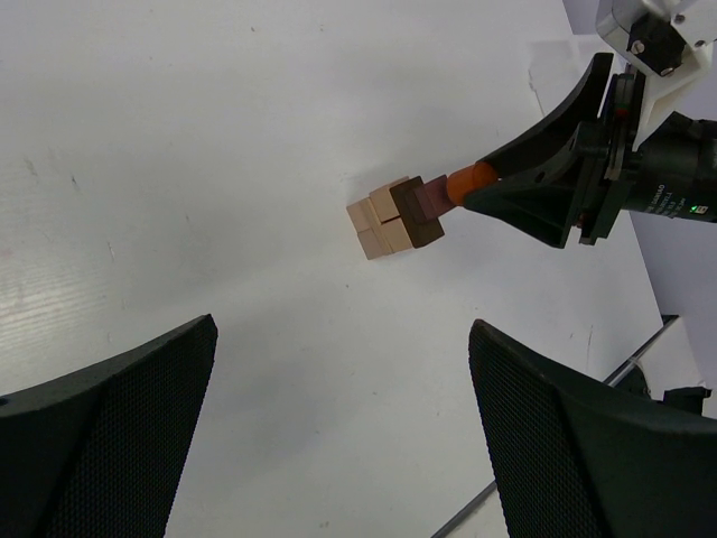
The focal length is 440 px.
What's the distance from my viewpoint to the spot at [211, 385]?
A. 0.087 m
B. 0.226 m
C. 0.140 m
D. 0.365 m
D
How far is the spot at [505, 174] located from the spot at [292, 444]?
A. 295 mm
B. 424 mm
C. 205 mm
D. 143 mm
A
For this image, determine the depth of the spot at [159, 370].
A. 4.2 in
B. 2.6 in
A
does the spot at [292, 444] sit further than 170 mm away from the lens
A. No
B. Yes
B
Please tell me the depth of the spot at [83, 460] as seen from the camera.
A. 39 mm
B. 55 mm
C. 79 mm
C
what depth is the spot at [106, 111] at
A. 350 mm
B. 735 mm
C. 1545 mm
A
